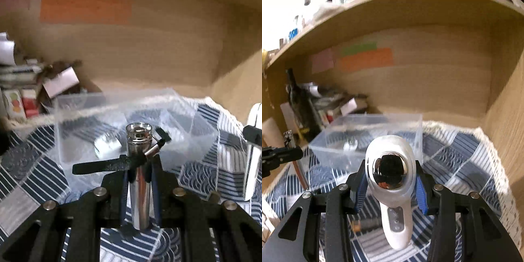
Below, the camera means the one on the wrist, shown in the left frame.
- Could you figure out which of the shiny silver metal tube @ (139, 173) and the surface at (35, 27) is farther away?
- the surface at (35, 27)
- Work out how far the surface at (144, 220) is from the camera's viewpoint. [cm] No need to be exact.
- 14 cm
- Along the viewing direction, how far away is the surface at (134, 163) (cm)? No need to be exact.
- 11 cm
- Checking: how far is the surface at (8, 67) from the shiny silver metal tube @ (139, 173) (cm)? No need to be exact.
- 29 cm
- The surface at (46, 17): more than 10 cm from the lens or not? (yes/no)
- yes
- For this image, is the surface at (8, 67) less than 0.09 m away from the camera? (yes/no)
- no
